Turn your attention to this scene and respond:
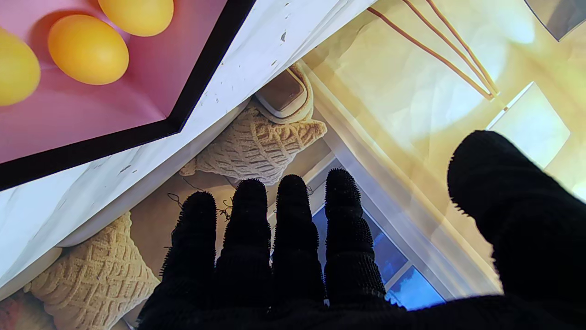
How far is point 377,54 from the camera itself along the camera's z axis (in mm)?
607

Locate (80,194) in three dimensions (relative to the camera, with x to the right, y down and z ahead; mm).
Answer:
(-277, 39, 322)

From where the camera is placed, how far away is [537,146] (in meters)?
0.612

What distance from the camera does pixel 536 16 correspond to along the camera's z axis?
2.279ft

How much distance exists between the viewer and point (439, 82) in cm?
61.1

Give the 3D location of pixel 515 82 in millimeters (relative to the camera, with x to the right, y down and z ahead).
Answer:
(566, -210, 635)

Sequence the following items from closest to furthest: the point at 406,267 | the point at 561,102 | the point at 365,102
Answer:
the point at 406,267, the point at 365,102, the point at 561,102

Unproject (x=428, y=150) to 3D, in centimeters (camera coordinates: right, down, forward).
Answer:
(31.4, -3.4, 58.3)

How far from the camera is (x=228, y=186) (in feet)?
1.780

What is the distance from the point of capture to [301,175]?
0.549 metres

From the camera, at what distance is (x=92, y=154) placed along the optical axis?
0.152 meters

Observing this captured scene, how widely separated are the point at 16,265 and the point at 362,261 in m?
0.495

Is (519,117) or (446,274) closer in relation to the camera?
(446,274)

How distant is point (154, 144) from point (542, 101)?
2.916 feet

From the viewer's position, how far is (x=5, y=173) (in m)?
0.124

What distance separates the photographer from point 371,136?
574 mm

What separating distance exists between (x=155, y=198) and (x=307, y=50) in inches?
17.40

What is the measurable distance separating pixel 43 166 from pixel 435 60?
2.410 feet

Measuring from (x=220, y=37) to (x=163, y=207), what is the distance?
18.61 inches

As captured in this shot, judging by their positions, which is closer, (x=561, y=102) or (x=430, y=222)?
(x=430, y=222)

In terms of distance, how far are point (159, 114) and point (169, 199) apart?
386 millimetres

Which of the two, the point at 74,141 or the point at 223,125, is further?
the point at 223,125

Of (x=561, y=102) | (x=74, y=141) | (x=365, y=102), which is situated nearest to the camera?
(x=74, y=141)
